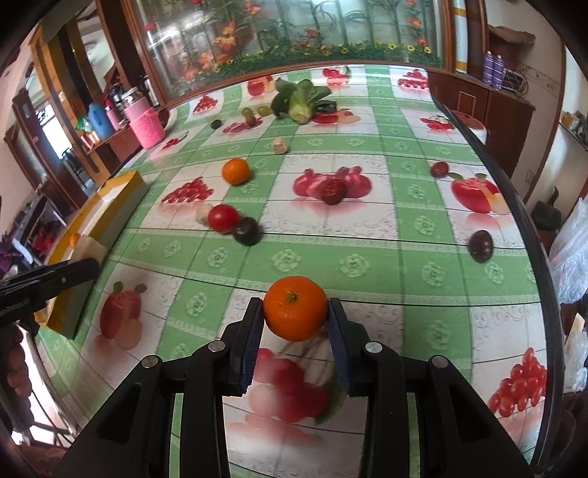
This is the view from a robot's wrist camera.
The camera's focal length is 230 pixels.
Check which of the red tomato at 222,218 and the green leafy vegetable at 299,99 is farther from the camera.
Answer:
The green leafy vegetable, it's more distant.
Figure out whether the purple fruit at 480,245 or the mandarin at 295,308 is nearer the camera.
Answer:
The mandarin is the nearer one.
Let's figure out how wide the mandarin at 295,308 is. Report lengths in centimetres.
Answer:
3.3 centimetres, roughly.
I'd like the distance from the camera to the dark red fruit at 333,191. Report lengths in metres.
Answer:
0.216 metres or so.
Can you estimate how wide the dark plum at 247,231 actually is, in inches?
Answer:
Probably around 1.0 inches.
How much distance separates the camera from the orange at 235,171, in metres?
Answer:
Roughly 0.253 metres.
